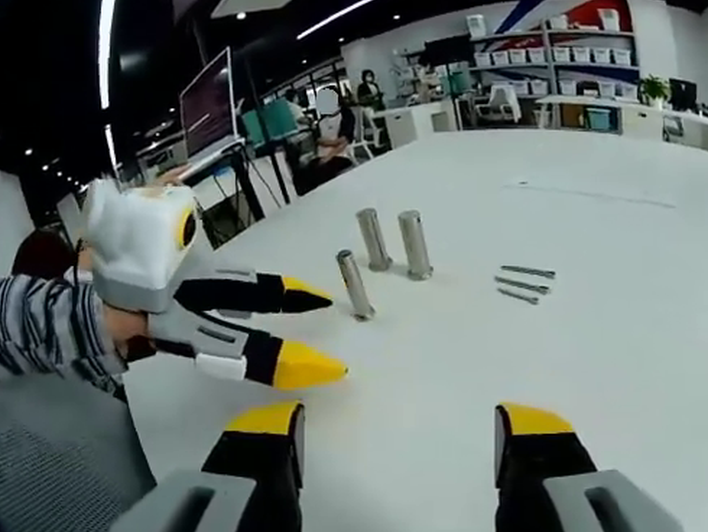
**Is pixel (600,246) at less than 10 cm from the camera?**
No

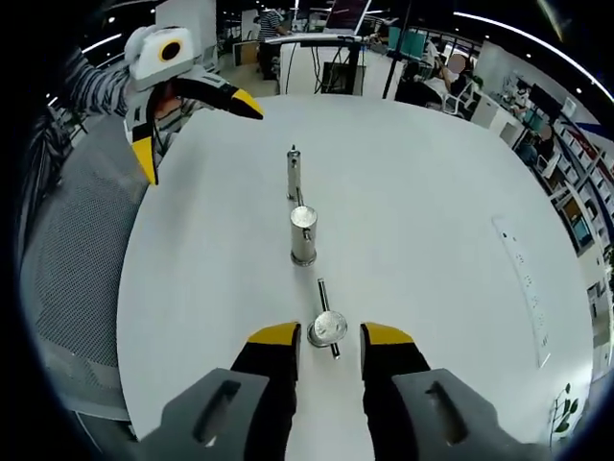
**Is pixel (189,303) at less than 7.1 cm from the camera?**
No

